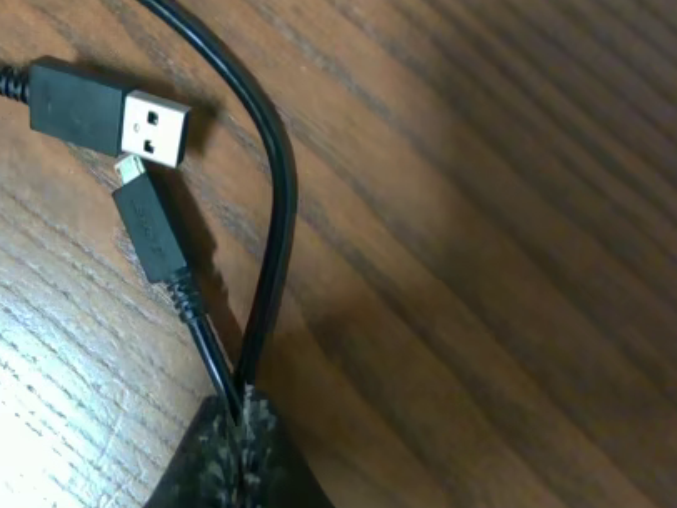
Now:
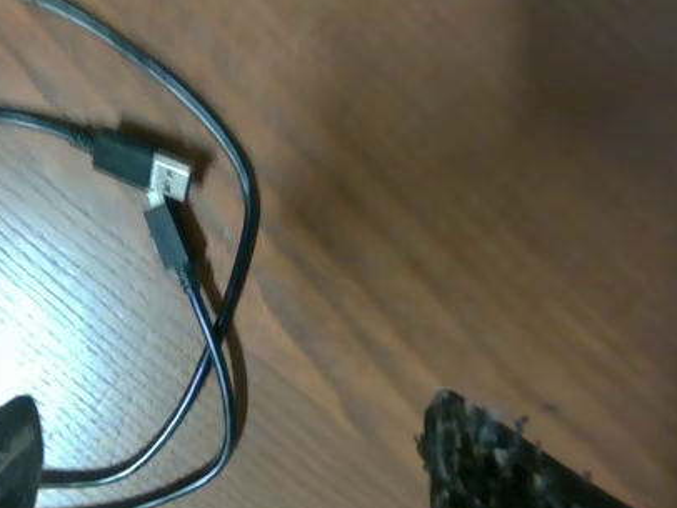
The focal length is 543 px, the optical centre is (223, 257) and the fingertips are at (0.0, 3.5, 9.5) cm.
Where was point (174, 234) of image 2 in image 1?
[161, 223]
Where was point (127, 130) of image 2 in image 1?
[84, 67]
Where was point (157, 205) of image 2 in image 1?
[133, 179]
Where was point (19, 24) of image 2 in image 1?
out of view
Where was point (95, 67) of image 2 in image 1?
out of view
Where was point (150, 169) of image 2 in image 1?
[121, 118]
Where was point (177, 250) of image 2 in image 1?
[167, 250]
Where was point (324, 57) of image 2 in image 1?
out of view
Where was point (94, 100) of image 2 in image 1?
[35, 30]
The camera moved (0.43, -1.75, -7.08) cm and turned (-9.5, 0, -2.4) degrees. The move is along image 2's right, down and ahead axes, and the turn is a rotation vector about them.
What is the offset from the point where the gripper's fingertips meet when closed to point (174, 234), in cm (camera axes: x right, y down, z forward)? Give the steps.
Match in image 1: (161, 223)
Lens distortion: small
Without the rotation = (161, 223) rotated by (9.5, 0, 2.4) degrees = (163, 128)
Disparity in y = 128 - 234 = -106 px
Pixels from centre = 128 - 257 = -129 px
Depth = (focal length * move down - pixels from centre * move ahead) / disparity = (543 * (-1.75) - (-129) * (-7.08)) / (-106) = (-950.25 - 913.32) / (-106) = -1863.57 / (-106) = 17.6 cm
Right of the camera = (x - centre x) * depth / focal length = (174 - 223) * 17.6 / 543 = -1.6 cm
Down from the camera = (y - centre y) * depth / focal length = (234 - 257) * 17.6 / 543 = -0.7 cm
From the fingertips = (right, down, depth) - fingertips = (-1.6, -0.7, 17.6) - (0.0, 3.5, 9.5) = (-1.6, -4.2, 8.1) cm
Between the fingers? no
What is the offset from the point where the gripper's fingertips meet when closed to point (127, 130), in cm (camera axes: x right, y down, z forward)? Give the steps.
Match in image 1: (84, 67)
Lens distortion: small
Without the rotation = (84, 67) rotated by (9.5, 0, 2.4) degrees = (84, -48)
Disparity in y = -48 - 130 = -178 px
Pixels from centre = -48 - 257 = -305 px
Depth = (focal length * move down - pixels from centre * move ahead) / disparity = (543 * (-1.75) - (-305) * (-7.08)) / (-178) = (-950.25 - 2159.4) / (-178) = -3109.65 / (-178) = 17.5 cm
Right of the camera = (x - centre x) * depth / focal length = (127 - 223) * 17.5 / 543 = -3.1 cm
Down from the camera = (y - centre y) * depth / focal length = (130 - 257) * 17.5 / 543 = -4.1 cm
From the fingertips = (right, down, depth) - fingertips = (-3.1, -4.1, 17.5) - (0.0, 3.5, 9.5) = (-3.1, -7.6, 8.0) cm
Between the fingers? no
